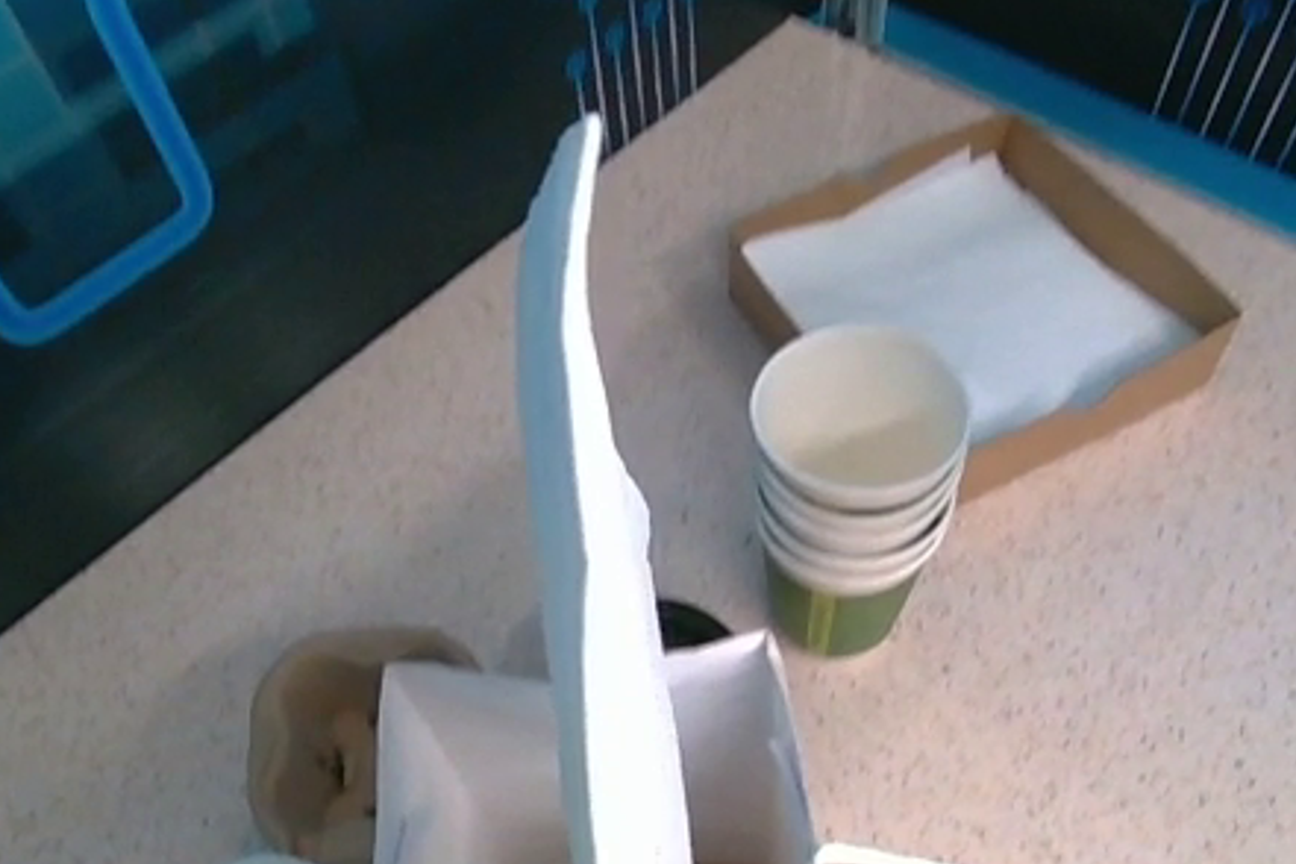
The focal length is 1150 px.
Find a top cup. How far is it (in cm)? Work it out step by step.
Location: (859, 407)
Edges: (753, 418), (968, 418)
Size in the image = 968 - 753 = 215 px
Real size ~ 8.6 cm
Depth = focal length * real size / size in the image = 1150 * 8.6 / 215 = 46.0 cm
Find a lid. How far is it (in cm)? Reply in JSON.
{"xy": [624, 789], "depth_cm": 7.1}
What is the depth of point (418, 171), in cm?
69.8
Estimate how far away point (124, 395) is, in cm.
62.9
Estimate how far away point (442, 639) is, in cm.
51.6
